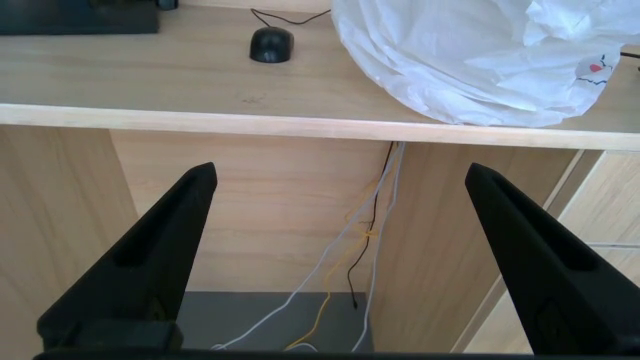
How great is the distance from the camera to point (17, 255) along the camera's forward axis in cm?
52.7

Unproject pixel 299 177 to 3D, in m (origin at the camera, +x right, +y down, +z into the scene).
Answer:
(-0.039, -0.026, 0.837)

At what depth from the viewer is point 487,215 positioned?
11.6cm

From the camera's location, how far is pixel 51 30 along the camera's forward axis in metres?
0.433

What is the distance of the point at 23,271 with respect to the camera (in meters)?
0.541

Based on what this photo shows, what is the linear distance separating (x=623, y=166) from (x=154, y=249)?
394 millimetres

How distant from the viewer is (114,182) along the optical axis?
780 millimetres

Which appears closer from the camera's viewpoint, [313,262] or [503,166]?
[503,166]

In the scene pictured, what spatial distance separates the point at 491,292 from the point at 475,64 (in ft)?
1.085

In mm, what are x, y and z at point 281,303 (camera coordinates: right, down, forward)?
(-110, 385, 1077)

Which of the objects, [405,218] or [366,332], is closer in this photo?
[405,218]

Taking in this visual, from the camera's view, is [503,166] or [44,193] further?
[44,193]

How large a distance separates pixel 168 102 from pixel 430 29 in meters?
0.231

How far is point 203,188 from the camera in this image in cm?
11.7

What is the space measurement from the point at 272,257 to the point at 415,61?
85.3cm

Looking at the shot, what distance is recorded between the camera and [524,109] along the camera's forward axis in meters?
0.263

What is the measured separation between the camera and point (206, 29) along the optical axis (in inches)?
19.56

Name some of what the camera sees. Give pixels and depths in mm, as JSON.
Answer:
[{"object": "shopping bag", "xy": [480, 50], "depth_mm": 238}]
